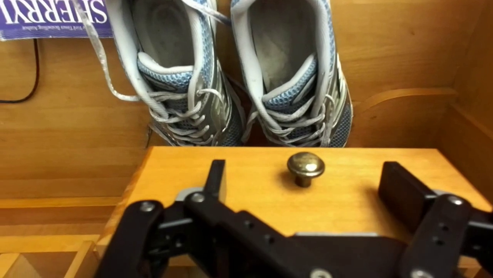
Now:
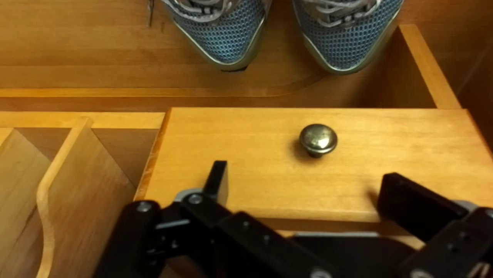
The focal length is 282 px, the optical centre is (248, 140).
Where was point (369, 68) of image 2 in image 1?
hidden
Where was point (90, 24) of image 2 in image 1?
[94, 146]
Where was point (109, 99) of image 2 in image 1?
[100, 208]
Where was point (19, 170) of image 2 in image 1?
out of view
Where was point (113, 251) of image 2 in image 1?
on the gripper
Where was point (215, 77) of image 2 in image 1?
hidden
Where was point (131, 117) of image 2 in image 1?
hidden
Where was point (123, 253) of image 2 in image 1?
on the gripper
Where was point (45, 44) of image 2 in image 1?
[49, 162]
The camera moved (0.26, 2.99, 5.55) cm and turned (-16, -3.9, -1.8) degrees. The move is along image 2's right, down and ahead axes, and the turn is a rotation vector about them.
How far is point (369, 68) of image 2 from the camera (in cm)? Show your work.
Same point in image 1: hidden, so can't triangulate
Depth ≈ 33.8 cm
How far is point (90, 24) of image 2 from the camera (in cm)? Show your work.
Same point in image 1: (94, 146)
Lens distortion: small
With the camera's turn undone = (94, 146) rotated by (16, 3.9, 1.8) degrees = (114, 62)
Parallax in y = 62 − 24 = 38 px
Pixels from centre = 62 − 140 = -78 px
Depth = (focal length × move down − pixels from centre × move ahead) ÷ parallax = (282 × 2.99 − (-78) × 5.55) ÷ 38 = (843.18 − (-432.9)) ÷ 38 = 1276.08 ÷ 38 = 33.6 cm
